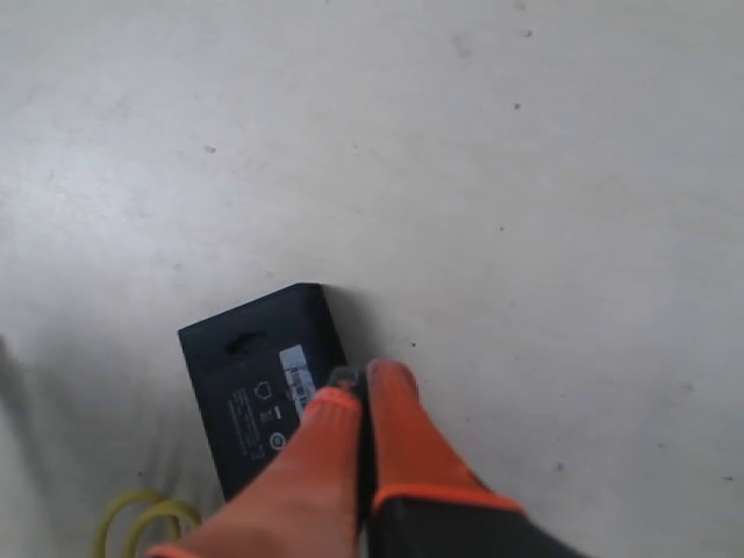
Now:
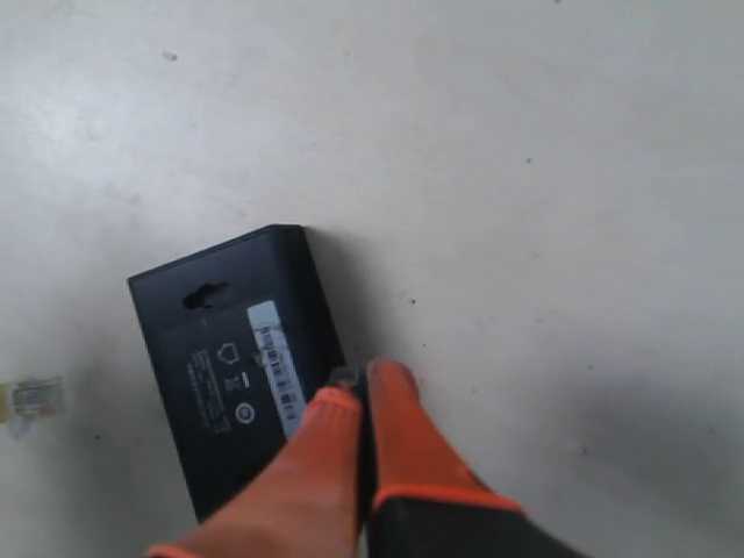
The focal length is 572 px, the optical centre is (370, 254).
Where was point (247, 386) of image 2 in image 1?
[279, 418]
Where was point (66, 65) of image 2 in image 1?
[121, 156]
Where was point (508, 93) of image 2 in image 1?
[485, 176]
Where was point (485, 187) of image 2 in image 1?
[470, 250]
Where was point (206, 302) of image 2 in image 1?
[244, 348]
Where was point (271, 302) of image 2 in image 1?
[299, 346]
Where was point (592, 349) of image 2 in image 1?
[561, 380]
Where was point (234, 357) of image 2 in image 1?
[268, 393]
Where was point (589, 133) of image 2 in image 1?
[550, 207]
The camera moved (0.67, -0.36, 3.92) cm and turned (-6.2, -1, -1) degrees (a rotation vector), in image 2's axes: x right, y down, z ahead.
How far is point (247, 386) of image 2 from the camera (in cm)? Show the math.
Match in image 1: (279, 418)
Lens distortion: small
Corrected for the turn = (279, 418) rotated by (6.2, 1, 1) degrees = (289, 351)
Shift in x = 289 - 247 = 42 px
Pixels from centre = 289 - 370 = -81 px
Depth = (focal length · move right - pixels from centre · move ahead) / shift = (572 · 0.67 - (-81) · 3.92) / 42 = (383.24 - (-317.52)) / 42 = 700.76 / 42 = 16.7 cm
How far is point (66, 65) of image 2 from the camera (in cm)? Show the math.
Match in image 1: (121, 156)
Lens distortion: small
Corrected for the turn = (121, 156) rotated by (6.2, 1, 1) degrees = (129, 87)
Shift in x = 129 - 66 = 63 px
Pixels from centre = 129 - 370 = -241 px
Depth = (focal length · move right - pixels from centre · move ahead) / shift = (572 · 0.67 - (-241) · 3.92) / 63 = (383.24 - (-944.72)) / 63 = 1327.96 / 63 = 21.1 cm
